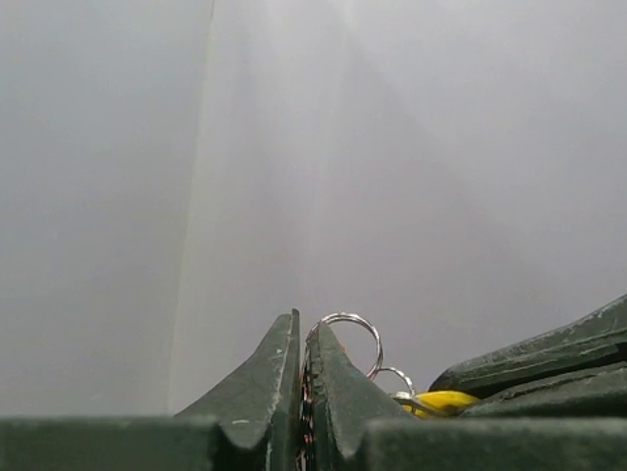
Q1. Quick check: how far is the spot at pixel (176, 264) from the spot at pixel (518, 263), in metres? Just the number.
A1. 0.561

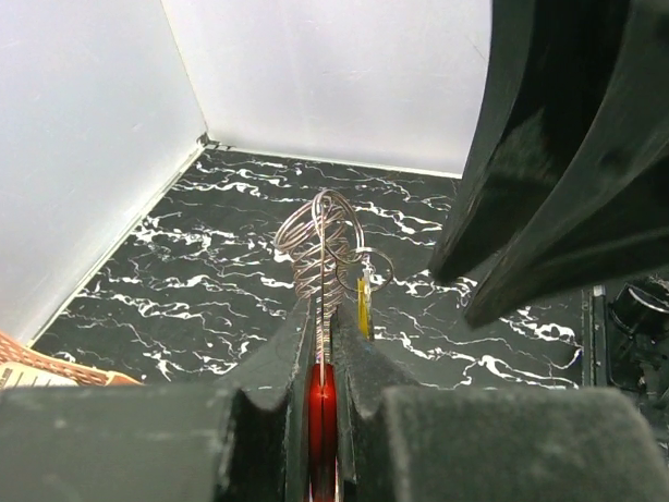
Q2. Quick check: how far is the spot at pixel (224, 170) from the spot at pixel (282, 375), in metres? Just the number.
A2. 0.790

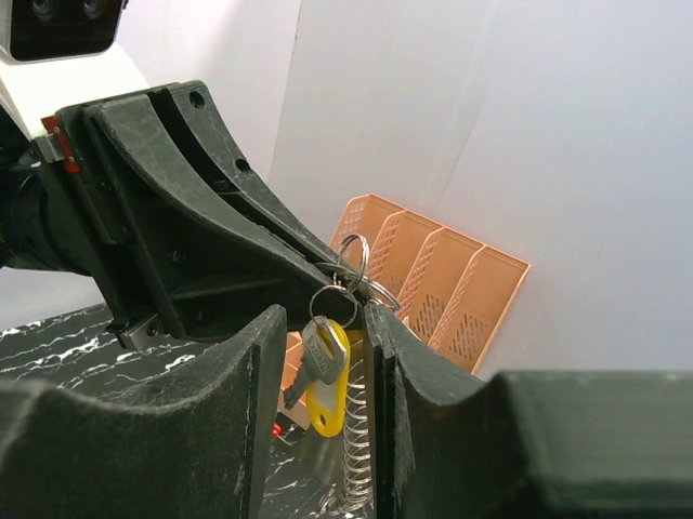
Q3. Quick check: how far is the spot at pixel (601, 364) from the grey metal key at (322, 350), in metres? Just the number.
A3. 0.699

